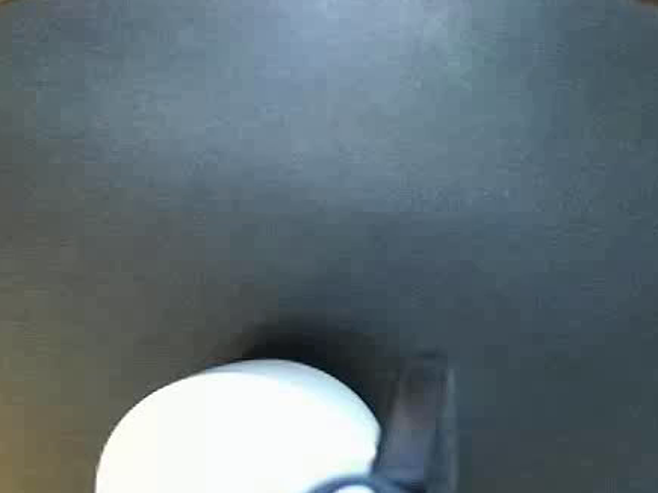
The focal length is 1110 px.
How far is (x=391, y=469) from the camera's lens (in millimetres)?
128

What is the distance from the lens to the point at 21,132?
688 mm

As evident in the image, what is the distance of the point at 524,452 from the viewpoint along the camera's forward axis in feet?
2.13

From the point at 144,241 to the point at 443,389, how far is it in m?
0.55

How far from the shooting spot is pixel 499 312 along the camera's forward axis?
0.63 m

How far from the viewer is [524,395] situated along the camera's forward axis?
0.64 metres

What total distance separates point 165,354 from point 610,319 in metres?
0.27

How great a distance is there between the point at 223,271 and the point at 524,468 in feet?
0.70

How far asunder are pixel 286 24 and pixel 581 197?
18.5cm

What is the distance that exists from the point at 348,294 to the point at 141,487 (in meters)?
0.16

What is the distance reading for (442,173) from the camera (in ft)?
2.03

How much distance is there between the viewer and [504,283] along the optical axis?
62.6 cm

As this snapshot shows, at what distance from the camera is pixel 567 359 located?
2.055 feet

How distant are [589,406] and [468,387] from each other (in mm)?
72

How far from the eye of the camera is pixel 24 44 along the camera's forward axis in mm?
671

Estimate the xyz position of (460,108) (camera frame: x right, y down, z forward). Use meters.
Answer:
(0.072, -0.076, 0.607)

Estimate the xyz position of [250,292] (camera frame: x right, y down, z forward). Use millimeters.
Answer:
(-44, 28, 674)

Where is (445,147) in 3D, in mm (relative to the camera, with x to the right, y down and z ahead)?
(65, -55, 615)
